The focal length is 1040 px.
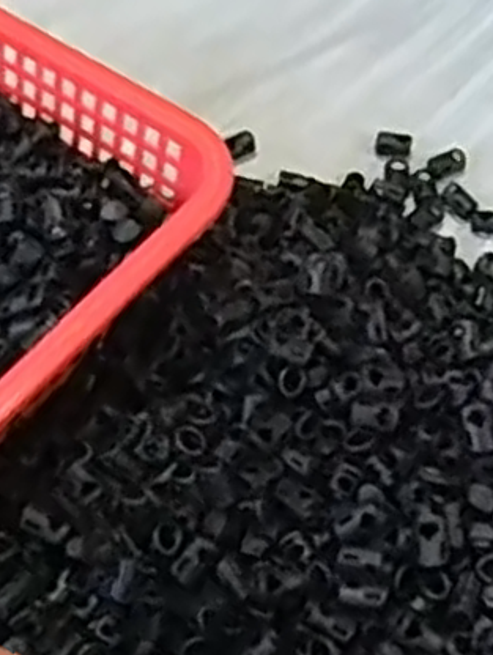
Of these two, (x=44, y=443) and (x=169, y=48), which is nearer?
(x=44, y=443)

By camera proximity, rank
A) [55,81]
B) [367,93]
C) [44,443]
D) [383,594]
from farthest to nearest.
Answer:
[367,93] → [55,81] → [44,443] → [383,594]

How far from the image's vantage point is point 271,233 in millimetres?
502

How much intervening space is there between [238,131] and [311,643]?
0.295 meters

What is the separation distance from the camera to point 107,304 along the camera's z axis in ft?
1.377

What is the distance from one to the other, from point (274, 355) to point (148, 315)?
65 millimetres

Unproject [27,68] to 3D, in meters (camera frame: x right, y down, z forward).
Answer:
(-0.110, -0.130, 0.518)

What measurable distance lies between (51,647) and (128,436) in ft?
0.285

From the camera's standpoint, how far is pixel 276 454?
419mm

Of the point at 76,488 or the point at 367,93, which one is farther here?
the point at 367,93

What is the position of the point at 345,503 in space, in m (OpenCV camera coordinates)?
(0.040, 0.070, 0.415)

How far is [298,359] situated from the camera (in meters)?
0.433

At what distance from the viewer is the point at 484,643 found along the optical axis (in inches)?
15.10

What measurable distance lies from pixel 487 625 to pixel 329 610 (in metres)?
0.058

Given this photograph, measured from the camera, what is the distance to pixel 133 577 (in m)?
0.402

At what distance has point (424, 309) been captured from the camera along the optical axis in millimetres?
471

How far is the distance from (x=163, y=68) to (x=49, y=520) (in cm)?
30.1

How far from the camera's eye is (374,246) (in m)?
0.506

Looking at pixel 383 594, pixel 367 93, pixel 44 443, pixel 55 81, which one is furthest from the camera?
pixel 367 93

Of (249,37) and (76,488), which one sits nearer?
(76,488)

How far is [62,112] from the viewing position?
0.516 metres

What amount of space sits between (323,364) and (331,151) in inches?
6.90

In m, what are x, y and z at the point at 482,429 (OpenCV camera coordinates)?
(0.095, 0.041, 0.419)
